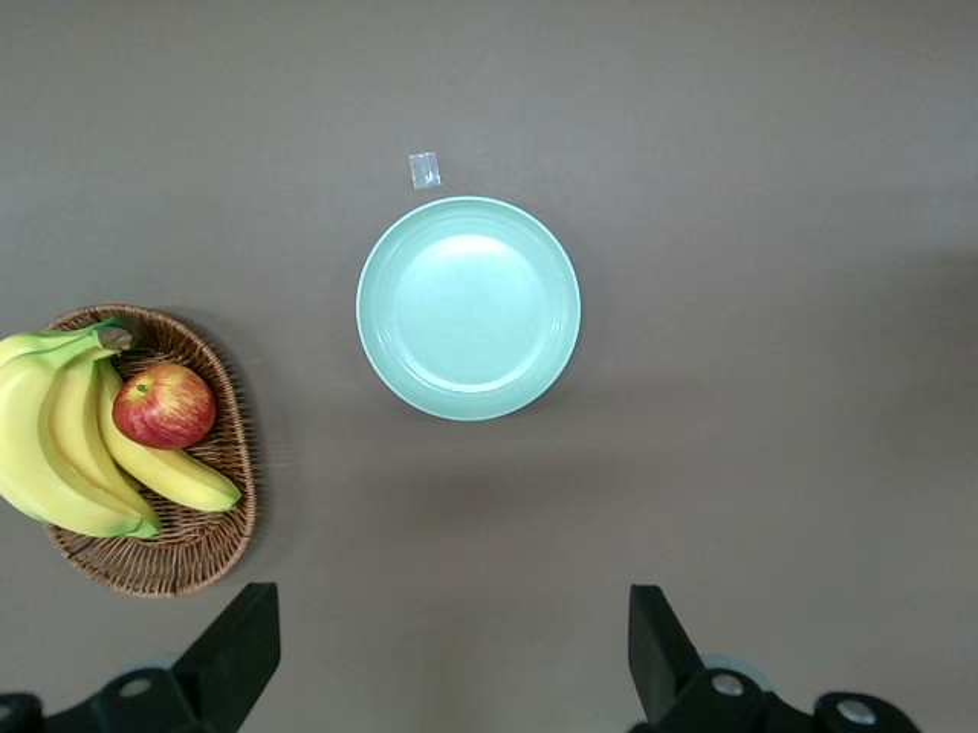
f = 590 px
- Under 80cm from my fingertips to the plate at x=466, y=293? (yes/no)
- yes
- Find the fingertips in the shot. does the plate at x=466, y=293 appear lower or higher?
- higher
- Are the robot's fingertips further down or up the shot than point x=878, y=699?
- up
